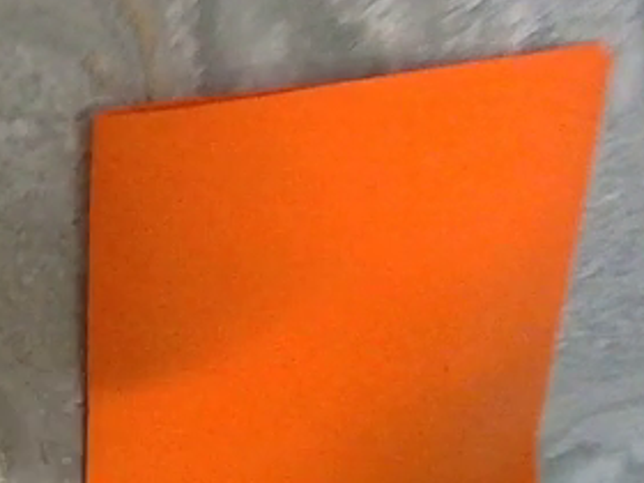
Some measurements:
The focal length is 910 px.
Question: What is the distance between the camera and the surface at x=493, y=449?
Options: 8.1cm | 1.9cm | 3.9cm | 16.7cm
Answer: 16.7cm

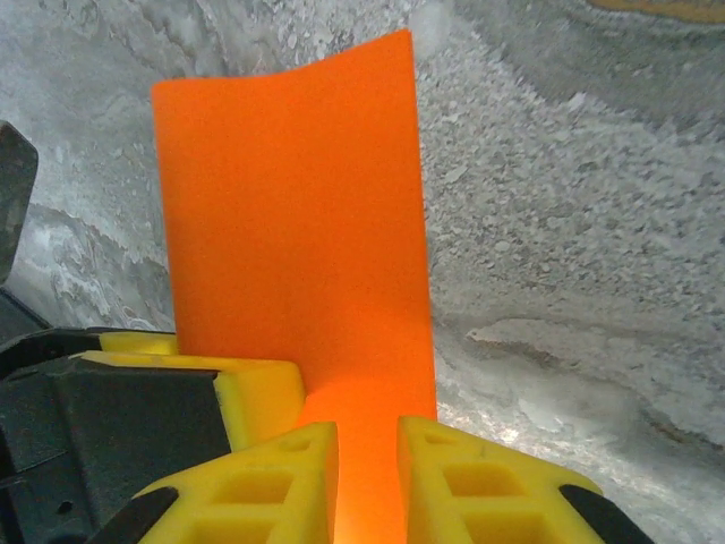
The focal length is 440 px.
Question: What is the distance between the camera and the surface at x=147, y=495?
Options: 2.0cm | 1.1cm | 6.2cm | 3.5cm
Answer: 6.2cm

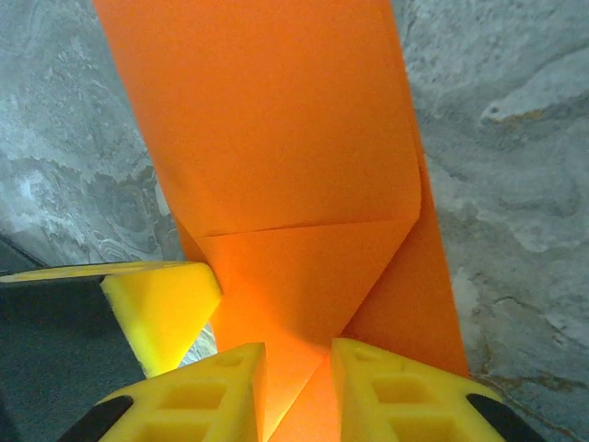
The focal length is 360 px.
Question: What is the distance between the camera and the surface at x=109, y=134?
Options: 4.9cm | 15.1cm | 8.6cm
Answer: 15.1cm

